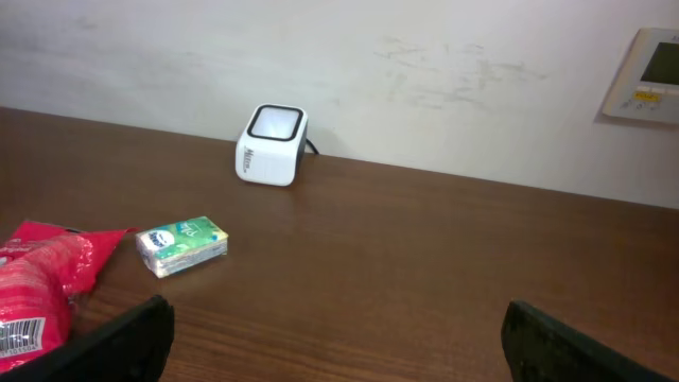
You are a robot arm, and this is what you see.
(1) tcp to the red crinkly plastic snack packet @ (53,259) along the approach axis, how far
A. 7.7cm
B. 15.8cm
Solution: B
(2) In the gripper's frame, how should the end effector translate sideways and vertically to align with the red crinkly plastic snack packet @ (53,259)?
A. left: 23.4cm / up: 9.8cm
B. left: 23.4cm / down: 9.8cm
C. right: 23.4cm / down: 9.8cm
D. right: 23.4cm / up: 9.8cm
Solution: B
